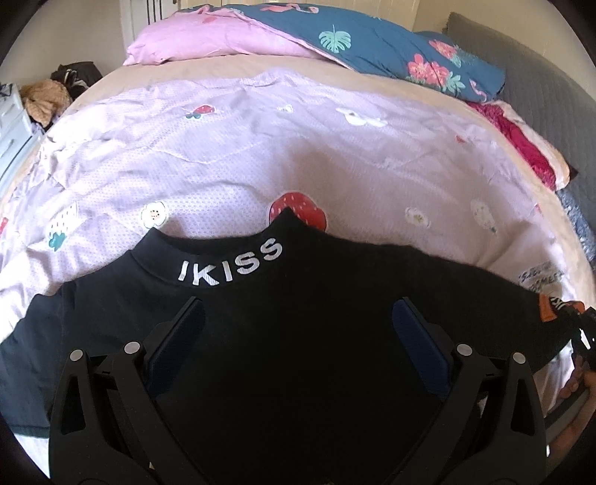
Question: Tell me: the point at (338, 135) or the point at (352, 288), which is nearer the camera?
Answer: point at (352, 288)

Question: Which object, the point at (475, 207) or the point at (176, 275), has more distance to the camera?
Answer: point at (475, 207)

Question: Can you tell how far the point at (180, 296) is from the camera? In millimeters, please. Digits only.
Answer: 165

Question: So how far away from us is the point at (337, 140) in this picture? In millimeters, please. Digits only.
Answer: 313

Question: What's the depth to the point at (383, 365)? In millimeters, please. Digits only.
Answer: 148

Question: So how far is the point at (180, 296) from the point at (176, 275)? In millimeters, please. Digits only.
Answer: 19

